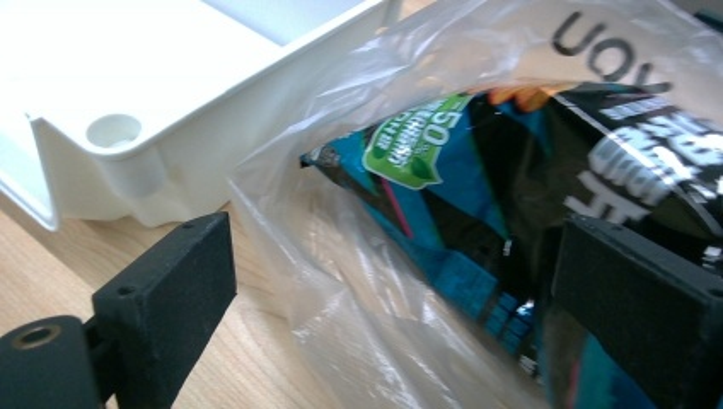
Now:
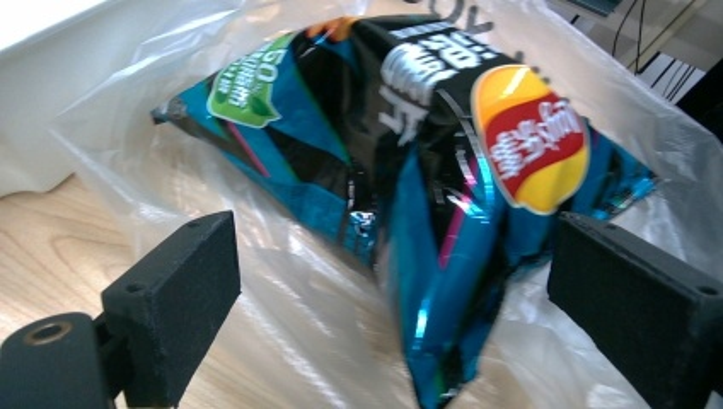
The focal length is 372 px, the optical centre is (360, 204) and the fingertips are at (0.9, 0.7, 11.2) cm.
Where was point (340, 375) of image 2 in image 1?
out of view
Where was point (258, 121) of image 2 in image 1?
[416, 183]
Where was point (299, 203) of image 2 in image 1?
[437, 268]
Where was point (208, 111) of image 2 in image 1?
[363, 165]
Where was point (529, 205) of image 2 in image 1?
out of view
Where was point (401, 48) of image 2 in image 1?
[621, 133]
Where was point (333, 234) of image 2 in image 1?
[474, 310]
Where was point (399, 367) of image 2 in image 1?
out of view
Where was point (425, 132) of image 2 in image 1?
[645, 233]
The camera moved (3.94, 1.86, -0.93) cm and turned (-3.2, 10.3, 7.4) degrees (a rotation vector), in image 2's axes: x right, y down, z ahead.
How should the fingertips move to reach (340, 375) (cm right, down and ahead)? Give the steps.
Same point in image 1: out of view, so can't triangulate
Depth by eye ≈ 16.2 cm
Right of the camera = (x − centre x) × depth ÷ focal length = (340 − 360) × 16.2 ÷ 372 = -0.9 cm
Down from the camera = (y − centre y) × depth ÷ focal length = (375 − 204) × 16.2 ÷ 372 = 7.4 cm
From the fingertips = (right, down, depth) − fingertips = (-0.9, 7.4, 16.2) − (0.9, 0.7, 11.2) = (-1.8, 6.7, 5.0) cm
Between the fingers? no
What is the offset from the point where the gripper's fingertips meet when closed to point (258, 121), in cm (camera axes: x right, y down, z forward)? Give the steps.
Same point in image 1: (416, 183)
Lens distortion: small
Without the rotation = (416, 183) rotated by (3.2, -10.3, -7.4) degrees = (344, 160)
Disparity in x = 344 − 258 = 86 px
Pixels from centre = 344 − 360 = -16 px
Depth = (focal length × move right − pixels from centre × move ahead) ÷ disparity = (372 × 3.94 − (-16) × (-0.93)) ÷ 86 = (1465.68 − 14.88) ÷ 86 = 1450.8 ÷ 86 = 16.9 cm
Right of the camera = (x − centre x) × depth ÷ focal length = (258 − 360) × 16.9 ÷ 372 = -4.6 cm
Down from the camera = (y − centre y) × depth ÷ focal length = (121 − 204) × 16.9 ÷ 372 = -3.8 cm
From the fingertips = (right, down, depth) − fingertips = (-4.6, -3.8, 16.9) − (0.9, 0.7, 11.2) = (-5.5, -4.5, 5.7) cm
Between the fingers? no
